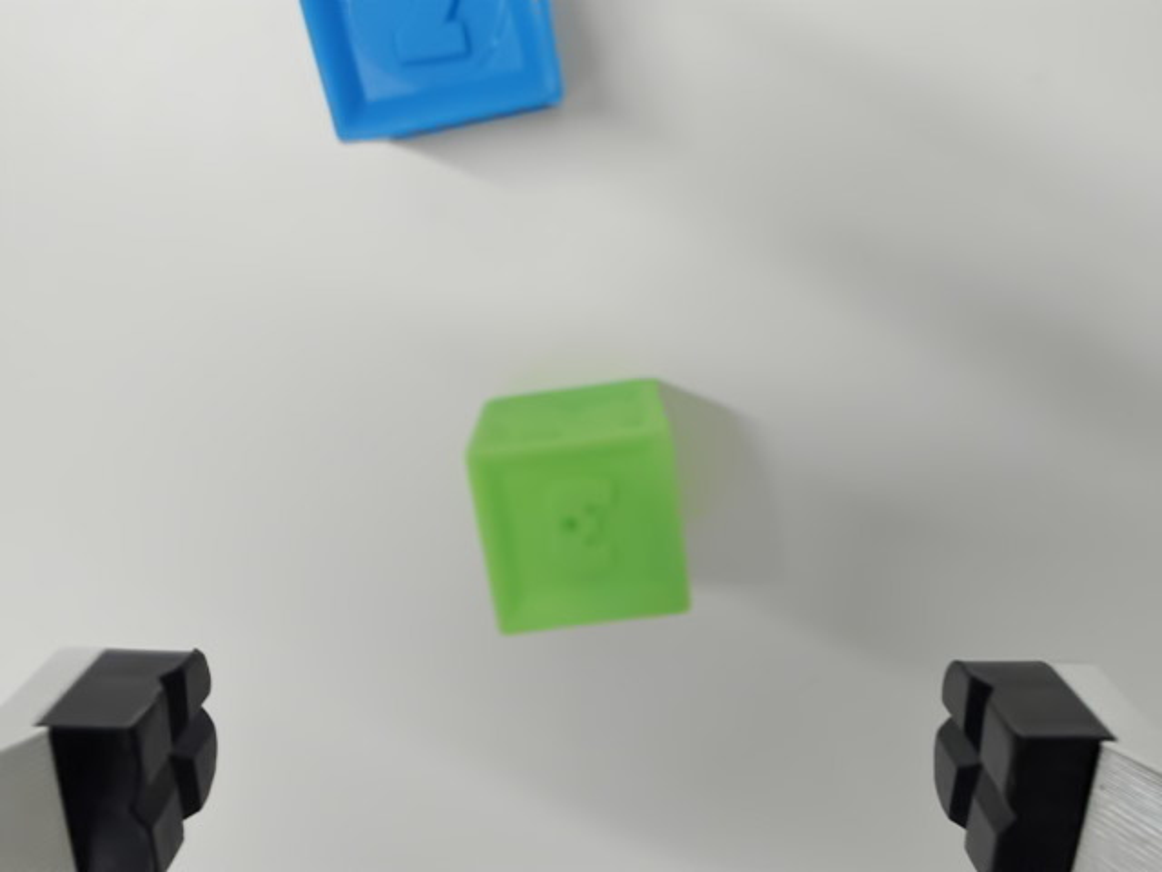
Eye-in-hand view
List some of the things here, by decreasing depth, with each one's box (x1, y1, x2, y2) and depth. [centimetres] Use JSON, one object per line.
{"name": "green cube block", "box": [468, 380, 690, 632], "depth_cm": 24.2}
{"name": "blue cube block", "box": [301, 0, 563, 140], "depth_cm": 21.2}

